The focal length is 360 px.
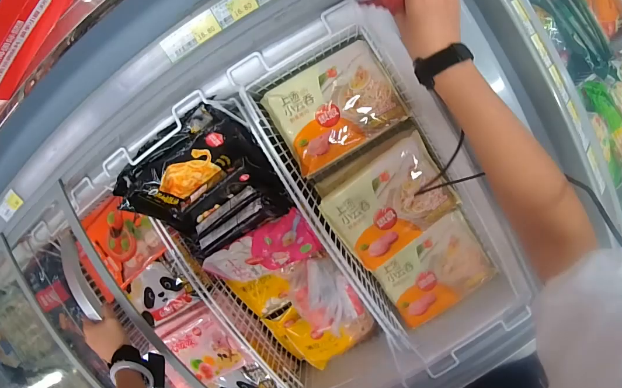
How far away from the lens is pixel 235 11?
16.78 inches

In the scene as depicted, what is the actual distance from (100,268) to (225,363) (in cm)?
37.3

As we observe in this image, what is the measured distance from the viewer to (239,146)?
25.62 inches

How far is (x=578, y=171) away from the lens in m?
0.452

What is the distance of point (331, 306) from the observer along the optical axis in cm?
74.6

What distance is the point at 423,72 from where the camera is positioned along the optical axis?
0.356 metres

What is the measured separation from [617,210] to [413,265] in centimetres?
45.8

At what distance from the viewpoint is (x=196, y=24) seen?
1.405 ft

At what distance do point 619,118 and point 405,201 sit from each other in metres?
0.516

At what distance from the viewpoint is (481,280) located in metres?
0.747

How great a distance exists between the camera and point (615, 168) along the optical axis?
570 millimetres

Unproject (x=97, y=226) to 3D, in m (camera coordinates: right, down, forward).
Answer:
(-0.504, 0.088, 0.732)

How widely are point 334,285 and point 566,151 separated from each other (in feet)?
1.734

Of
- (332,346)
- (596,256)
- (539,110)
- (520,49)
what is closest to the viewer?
(596,256)

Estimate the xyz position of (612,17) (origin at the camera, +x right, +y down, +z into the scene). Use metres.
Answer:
(0.844, -0.489, 0.653)

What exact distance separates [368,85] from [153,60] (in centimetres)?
41.8

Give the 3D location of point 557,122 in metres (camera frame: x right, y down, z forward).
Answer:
(0.372, -0.103, 0.445)

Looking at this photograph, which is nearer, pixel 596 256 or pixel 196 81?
pixel 596 256

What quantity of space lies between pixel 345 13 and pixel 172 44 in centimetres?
28.4

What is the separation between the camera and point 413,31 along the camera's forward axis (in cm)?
33.7

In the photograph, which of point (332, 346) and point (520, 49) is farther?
point (332, 346)

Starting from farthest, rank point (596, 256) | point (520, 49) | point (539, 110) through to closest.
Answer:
point (539, 110) > point (520, 49) > point (596, 256)

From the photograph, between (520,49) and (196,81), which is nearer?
(520,49)
